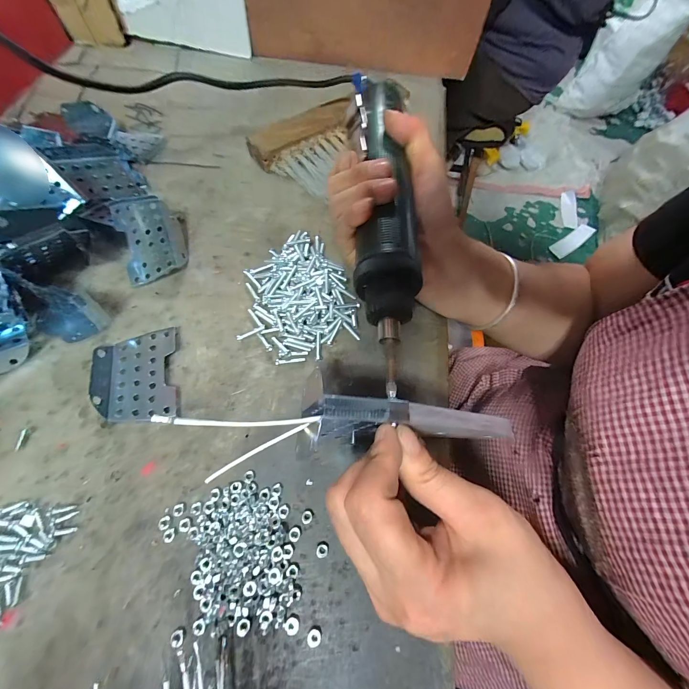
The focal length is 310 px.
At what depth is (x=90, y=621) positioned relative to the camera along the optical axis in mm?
173

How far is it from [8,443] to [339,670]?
0.827ft

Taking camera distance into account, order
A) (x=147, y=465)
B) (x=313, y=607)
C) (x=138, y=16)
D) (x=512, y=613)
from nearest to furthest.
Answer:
(x=512, y=613)
(x=313, y=607)
(x=147, y=465)
(x=138, y=16)

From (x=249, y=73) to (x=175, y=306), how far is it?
15.10 inches

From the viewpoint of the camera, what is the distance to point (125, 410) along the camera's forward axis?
21.4 centimetres

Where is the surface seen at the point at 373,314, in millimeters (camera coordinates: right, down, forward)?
(17, -18, 180)

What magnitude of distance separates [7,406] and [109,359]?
0.233 ft

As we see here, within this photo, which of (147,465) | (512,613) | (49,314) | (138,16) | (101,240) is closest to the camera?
(512,613)

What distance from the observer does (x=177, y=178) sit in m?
0.317

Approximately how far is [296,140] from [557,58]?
851 millimetres

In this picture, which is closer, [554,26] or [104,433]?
[104,433]

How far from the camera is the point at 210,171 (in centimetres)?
32.2

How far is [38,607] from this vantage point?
0.174 metres

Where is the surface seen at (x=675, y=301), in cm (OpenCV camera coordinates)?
(20.0, -2.6, 18.7)

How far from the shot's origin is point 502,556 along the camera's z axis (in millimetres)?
124

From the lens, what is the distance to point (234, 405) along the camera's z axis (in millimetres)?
225

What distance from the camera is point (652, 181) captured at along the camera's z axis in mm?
1135

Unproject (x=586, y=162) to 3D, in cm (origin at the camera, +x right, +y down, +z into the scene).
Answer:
(126.0, -94.9, 160.8)

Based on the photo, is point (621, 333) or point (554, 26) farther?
point (554, 26)

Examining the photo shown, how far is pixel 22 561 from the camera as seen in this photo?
179 mm

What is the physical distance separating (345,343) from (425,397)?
0.244 ft

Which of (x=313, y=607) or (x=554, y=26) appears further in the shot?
(x=554, y=26)

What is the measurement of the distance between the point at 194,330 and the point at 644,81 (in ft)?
8.553
